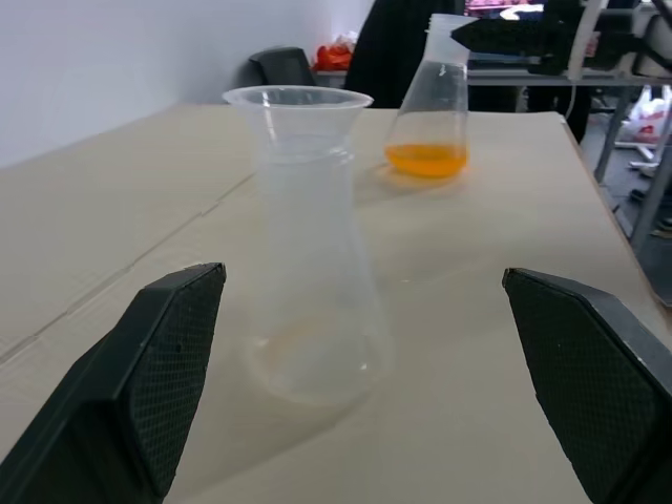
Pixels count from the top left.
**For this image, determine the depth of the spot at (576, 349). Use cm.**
About 7.2 centimetres.

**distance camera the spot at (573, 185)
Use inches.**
17.7 inches or so.

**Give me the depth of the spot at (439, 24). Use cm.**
The camera is 35.9 centimetres from the spot at (439, 24).

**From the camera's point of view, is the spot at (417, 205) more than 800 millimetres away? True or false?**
false

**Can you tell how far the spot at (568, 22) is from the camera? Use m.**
Its depth is about 0.327 metres.

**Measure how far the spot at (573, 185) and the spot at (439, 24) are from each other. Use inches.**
My estimate is 9.1 inches.

